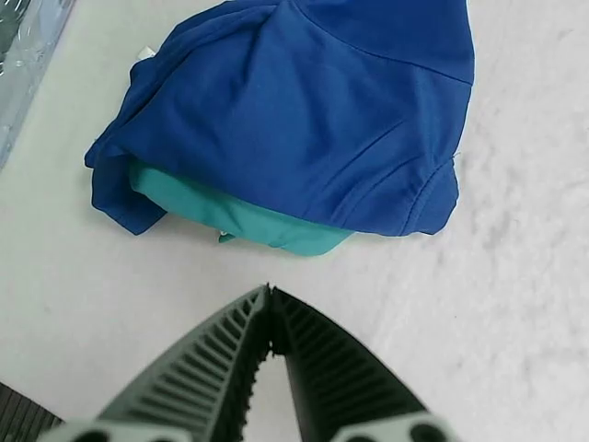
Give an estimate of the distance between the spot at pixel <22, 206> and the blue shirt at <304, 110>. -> 10.6 in
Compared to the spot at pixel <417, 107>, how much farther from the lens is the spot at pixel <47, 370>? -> 3.0 in
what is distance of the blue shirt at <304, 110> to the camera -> 10.2 in
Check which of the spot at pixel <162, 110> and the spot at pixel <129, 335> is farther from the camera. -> the spot at pixel <129, 335>
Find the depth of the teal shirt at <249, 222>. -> 10.7 in
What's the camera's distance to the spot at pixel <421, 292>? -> 10.9 in
